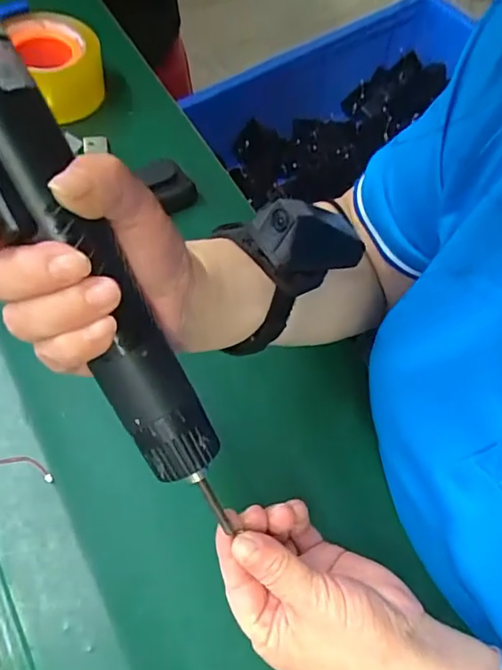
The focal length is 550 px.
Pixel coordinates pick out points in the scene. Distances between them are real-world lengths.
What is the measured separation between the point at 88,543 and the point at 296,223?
0.240 metres

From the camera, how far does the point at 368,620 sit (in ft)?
0.800

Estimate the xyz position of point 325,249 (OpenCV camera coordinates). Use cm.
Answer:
(3.9, -4.4, 29.5)

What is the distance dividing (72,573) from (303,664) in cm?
16.3

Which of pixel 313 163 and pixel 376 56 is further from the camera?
pixel 376 56

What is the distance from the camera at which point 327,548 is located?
300 mm

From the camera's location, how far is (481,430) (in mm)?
265

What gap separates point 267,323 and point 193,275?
6.8 centimetres

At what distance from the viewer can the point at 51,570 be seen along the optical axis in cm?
33.0

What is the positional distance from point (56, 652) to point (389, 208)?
0.332 meters

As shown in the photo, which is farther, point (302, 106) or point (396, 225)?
point (302, 106)

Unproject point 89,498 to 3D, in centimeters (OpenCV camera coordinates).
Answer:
(-10.6, 10.8, 35.1)

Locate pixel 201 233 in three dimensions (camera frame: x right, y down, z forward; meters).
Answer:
(-0.047, -0.094, 0.524)

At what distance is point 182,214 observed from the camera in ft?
1.681

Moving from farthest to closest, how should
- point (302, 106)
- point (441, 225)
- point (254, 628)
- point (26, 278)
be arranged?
point (302, 106)
point (441, 225)
point (254, 628)
point (26, 278)

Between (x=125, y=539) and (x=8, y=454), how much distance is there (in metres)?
0.105

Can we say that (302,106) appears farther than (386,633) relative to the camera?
Yes

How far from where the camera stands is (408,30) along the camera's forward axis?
107.2 centimetres

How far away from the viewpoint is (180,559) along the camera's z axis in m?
0.330

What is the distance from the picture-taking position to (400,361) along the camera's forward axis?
0.304 metres

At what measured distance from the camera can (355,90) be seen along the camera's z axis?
1.125 metres

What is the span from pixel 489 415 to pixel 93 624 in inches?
10.20

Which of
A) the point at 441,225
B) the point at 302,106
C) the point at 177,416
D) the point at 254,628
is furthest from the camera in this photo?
the point at 302,106
